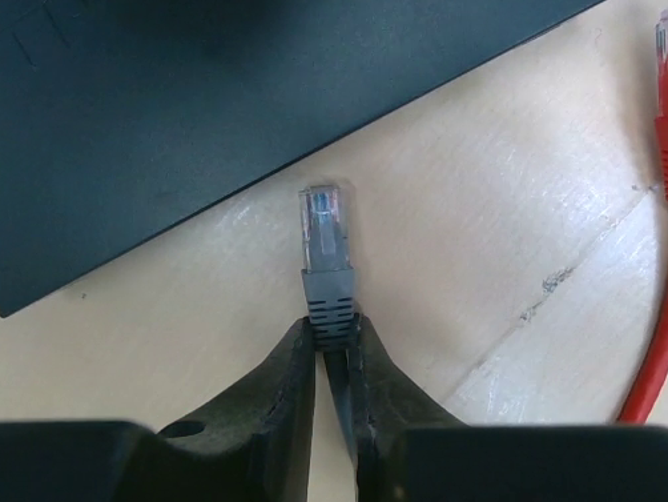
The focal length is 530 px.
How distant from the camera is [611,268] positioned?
136mm

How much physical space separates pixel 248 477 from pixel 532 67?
4.46 inches

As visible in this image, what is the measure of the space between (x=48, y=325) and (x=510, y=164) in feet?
0.45

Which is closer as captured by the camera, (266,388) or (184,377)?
(266,388)

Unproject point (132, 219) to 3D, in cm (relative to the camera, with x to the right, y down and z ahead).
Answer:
(-4.5, -0.7, 11.8)

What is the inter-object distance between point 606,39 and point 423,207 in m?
0.06

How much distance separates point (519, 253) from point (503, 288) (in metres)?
0.01

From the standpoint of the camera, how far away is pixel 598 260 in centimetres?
13.6

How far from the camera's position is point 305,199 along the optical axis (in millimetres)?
134

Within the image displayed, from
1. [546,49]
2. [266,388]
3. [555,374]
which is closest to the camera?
[266,388]

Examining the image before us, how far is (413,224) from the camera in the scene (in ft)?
0.45

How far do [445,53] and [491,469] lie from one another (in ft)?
0.30

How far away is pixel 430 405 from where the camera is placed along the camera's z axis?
8.5cm

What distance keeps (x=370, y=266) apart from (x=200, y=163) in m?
0.05

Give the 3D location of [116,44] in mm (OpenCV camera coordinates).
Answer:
(-44, -42, 108)

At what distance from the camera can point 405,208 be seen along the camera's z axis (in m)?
0.14

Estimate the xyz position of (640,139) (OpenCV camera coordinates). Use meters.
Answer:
(0.076, -0.028, 0.127)

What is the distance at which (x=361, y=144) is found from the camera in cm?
13.4

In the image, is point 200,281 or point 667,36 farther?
point 200,281

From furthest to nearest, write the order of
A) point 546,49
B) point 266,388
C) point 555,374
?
1. point 555,374
2. point 546,49
3. point 266,388

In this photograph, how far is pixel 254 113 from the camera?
110 millimetres

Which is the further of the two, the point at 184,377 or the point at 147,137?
the point at 184,377

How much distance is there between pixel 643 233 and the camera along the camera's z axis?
13.3 cm
